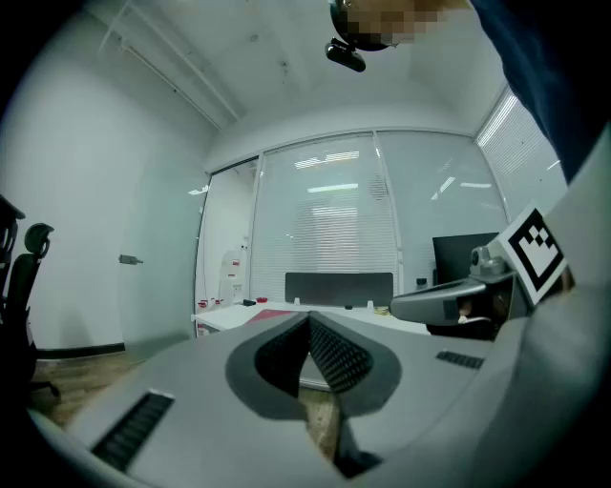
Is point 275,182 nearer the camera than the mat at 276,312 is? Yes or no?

No.

